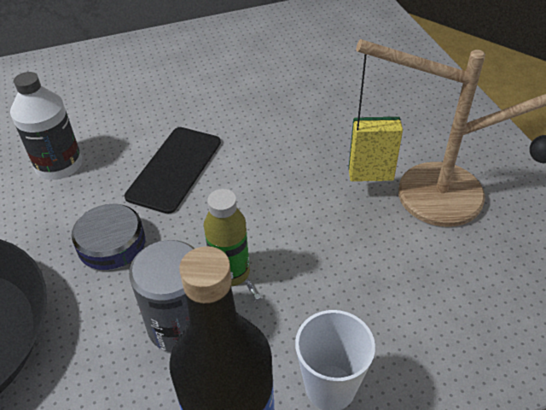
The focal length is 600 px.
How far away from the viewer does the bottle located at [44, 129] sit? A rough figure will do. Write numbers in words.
seventy-eight centimetres

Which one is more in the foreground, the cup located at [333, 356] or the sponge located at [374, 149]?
the cup

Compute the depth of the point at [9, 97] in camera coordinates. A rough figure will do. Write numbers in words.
ninety-seven centimetres

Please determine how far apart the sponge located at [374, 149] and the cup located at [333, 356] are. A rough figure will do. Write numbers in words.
twenty-six centimetres

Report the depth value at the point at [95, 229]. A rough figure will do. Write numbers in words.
seventy-three centimetres

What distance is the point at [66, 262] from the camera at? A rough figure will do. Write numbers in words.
seventy-four centimetres

